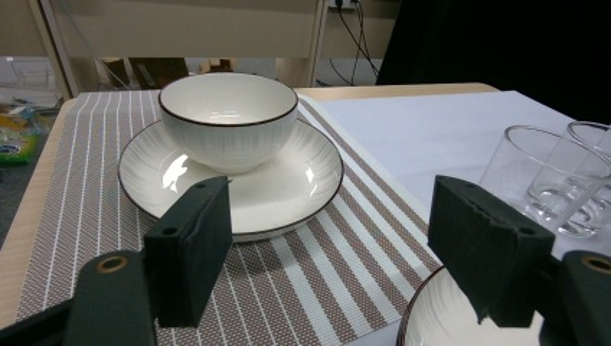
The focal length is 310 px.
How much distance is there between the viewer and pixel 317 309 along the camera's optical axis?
19.8cm

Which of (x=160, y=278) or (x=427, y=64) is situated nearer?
(x=160, y=278)

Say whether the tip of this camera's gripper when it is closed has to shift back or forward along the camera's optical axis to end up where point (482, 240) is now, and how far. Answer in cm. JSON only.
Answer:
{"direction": "back", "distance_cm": 3.8}

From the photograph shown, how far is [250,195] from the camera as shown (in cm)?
26.6

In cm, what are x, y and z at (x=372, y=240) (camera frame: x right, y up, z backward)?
(5.5, -5.4, -25.2)

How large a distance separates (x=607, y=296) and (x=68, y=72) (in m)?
1.770

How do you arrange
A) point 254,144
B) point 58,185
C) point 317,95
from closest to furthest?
point 254,144 → point 58,185 → point 317,95

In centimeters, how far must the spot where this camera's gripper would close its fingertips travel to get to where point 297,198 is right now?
15.8

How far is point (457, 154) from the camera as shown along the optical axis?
0.382 m

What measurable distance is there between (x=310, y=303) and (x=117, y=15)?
1563 mm

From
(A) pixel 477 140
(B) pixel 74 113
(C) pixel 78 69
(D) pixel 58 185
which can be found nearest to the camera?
(D) pixel 58 185

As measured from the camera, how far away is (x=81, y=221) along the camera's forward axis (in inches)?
9.10

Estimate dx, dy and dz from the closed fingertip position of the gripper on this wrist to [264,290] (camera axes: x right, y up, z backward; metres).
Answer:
(-0.036, -0.069, -0.091)

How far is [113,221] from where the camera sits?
23.5 cm

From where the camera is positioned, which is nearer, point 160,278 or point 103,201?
point 160,278

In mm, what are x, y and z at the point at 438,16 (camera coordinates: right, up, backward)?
(607, 710, -1403)

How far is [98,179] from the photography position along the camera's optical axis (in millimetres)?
271

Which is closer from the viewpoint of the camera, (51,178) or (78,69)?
(51,178)

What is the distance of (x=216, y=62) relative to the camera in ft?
7.341

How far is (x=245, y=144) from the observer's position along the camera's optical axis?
0.234m

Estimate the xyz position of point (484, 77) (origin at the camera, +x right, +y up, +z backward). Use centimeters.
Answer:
(79.7, 42.6, -137.0)

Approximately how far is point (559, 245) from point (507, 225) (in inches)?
10.91

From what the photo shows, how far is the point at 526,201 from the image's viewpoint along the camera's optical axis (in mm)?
237

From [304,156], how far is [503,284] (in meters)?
0.248

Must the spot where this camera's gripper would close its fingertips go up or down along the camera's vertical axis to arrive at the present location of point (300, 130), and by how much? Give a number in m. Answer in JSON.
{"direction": "up", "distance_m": 0.052}

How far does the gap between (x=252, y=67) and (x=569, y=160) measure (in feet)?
7.788

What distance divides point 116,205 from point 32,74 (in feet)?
6.521
